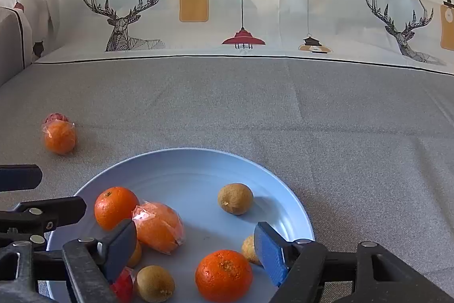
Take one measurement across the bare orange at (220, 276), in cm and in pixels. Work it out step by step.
True size ≈ 3.8 cm
Edges: (194, 276), (253, 276)
Size in pixels = 253 − 194 = 59 px
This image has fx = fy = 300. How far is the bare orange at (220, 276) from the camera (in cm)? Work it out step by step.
Distance = focal length × true size ÷ size in pixels = 300 × 3.8 ÷ 59 = 19.3 cm
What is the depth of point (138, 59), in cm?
51.0
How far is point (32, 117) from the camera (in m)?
0.391
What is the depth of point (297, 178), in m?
0.277
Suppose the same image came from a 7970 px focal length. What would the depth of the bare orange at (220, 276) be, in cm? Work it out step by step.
Distance = focal length × true size ÷ size in pixels = 7970 × 3.8 ÷ 59 = 513.3 cm
